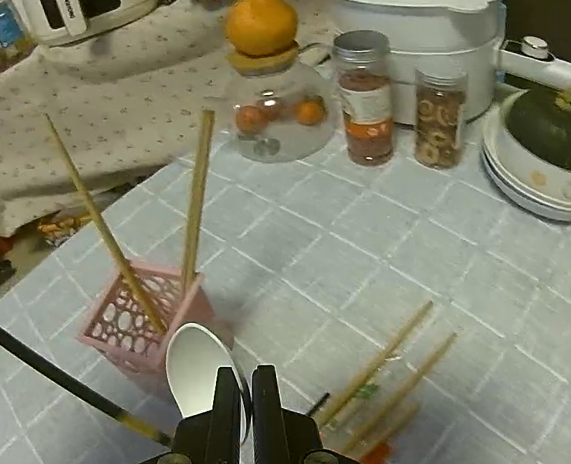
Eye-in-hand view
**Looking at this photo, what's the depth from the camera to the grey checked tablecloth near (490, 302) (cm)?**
35.3 cm

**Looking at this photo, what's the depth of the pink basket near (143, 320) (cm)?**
34.7 cm

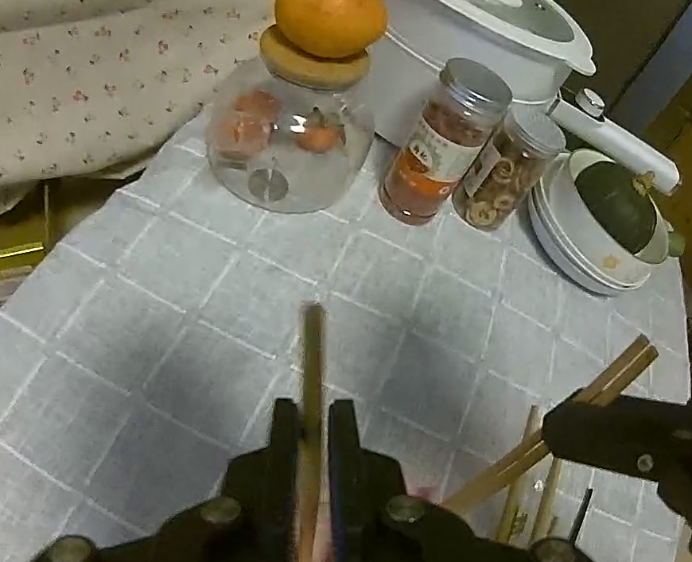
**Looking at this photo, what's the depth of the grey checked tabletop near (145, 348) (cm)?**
30.2 cm

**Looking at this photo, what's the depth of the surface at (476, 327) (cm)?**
40.1 cm

